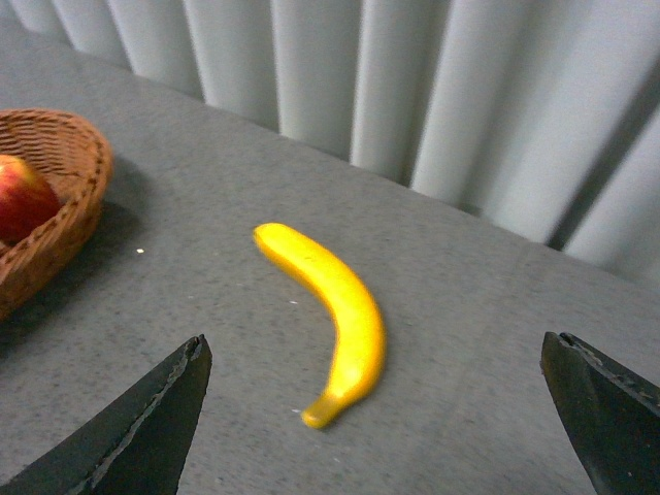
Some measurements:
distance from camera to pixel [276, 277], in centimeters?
~37.4 cm.
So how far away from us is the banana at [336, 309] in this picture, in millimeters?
~316 mm.
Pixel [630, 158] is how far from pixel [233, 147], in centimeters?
~41.1 cm.
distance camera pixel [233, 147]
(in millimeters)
~513 mm.
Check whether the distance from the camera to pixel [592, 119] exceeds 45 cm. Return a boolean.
False
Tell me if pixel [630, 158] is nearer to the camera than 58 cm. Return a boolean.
True
